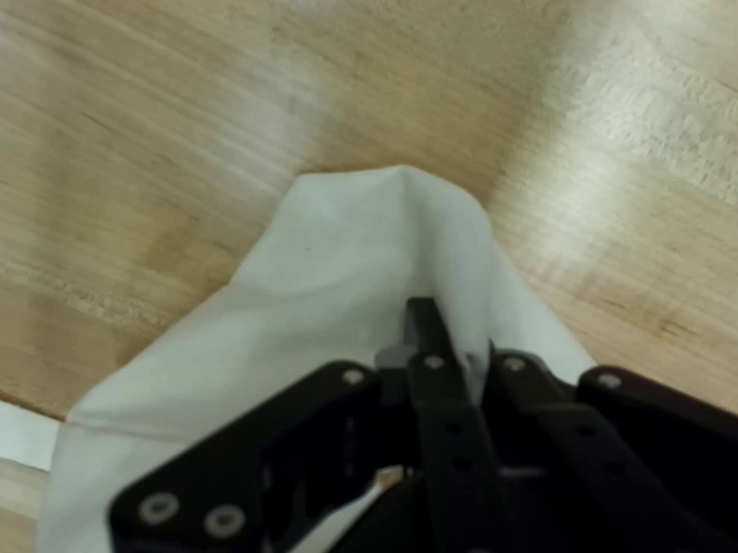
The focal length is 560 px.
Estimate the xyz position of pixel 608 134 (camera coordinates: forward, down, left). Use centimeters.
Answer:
(17.9, -4.4, -7.4)

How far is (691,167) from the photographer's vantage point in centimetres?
18.3

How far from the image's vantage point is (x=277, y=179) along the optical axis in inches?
7.13

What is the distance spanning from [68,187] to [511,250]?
14.8cm

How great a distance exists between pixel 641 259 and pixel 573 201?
33 millimetres

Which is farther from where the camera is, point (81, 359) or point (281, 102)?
point (81, 359)

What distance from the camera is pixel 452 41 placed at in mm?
167

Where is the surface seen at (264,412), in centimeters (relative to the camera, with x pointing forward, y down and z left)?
(10.5, 2.6, 2.0)

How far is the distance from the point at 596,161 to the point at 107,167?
15.6 centimetres

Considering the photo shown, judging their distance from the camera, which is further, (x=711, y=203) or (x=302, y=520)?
(x=711, y=203)

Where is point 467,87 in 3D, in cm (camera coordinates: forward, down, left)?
(17.2, -5.7, -3.0)

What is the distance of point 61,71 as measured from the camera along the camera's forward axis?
167mm

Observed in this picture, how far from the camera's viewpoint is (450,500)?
0.078 metres

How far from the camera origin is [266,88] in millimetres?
170

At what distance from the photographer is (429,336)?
14.3cm

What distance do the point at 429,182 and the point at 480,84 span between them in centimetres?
3.3

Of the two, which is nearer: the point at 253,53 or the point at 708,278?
the point at 253,53

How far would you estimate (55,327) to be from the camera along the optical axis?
0.199m

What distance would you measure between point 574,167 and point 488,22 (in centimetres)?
5.3

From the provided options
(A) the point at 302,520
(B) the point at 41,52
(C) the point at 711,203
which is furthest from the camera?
(C) the point at 711,203

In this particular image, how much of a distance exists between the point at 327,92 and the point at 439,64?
0.034 metres

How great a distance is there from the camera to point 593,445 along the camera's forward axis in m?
0.094

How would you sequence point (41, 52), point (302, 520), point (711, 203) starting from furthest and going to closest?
point (711, 203) → point (41, 52) → point (302, 520)
